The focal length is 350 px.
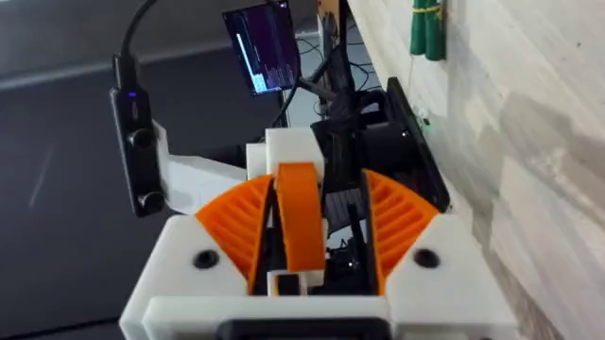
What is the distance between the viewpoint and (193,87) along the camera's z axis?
3.144 meters

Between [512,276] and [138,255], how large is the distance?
204.6 cm

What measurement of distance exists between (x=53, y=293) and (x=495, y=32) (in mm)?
2146

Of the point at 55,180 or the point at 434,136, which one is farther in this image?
the point at 55,180

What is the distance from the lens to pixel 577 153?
0.185 meters

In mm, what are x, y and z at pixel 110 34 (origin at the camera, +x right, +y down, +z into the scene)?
(-1981, -1321, 3480)

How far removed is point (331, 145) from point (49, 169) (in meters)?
2.737

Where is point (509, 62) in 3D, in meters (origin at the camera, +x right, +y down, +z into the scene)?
(0.134, -0.068, 0.228)

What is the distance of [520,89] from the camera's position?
22.2 cm

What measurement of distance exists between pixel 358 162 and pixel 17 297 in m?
2.064

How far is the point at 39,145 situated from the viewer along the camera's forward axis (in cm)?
263.6

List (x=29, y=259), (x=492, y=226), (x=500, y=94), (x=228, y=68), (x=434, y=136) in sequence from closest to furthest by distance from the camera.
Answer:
(x=500, y=94) < (x=492, y=226) < (x=434, y=136) < (x=29, y=259) < (x=228, y=68)

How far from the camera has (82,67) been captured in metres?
3.568

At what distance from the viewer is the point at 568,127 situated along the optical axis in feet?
0.616

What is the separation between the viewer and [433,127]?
1.240 feet

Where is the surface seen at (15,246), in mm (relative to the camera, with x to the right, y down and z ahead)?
(-1637, 462, 1941)

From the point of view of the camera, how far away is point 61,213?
2152 mm

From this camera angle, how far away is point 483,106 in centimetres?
26.9

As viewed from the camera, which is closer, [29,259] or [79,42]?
[29,259]

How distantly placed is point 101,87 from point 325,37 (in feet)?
7.850

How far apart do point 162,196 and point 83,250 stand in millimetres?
1999

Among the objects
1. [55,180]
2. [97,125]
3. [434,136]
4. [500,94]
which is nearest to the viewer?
[500,94]

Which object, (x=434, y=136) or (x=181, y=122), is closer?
(x=434, y=136)
